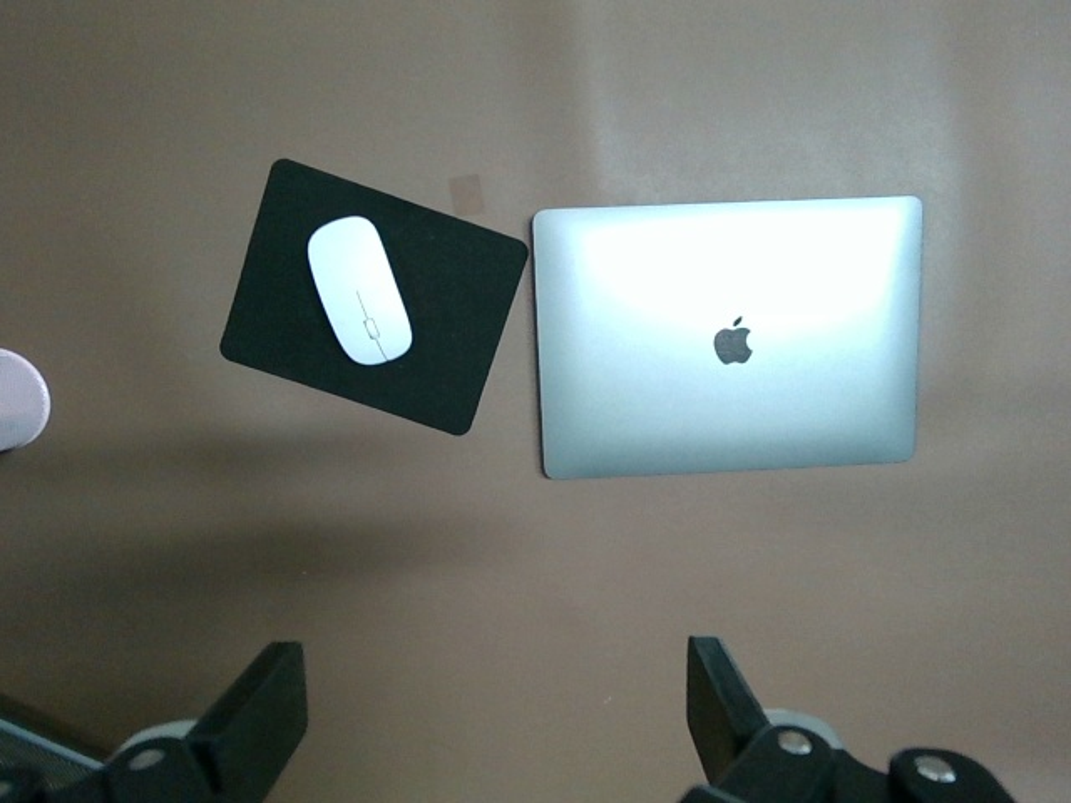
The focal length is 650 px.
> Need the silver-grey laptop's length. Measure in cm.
30.3 cm.
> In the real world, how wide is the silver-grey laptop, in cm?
20.9 cm.
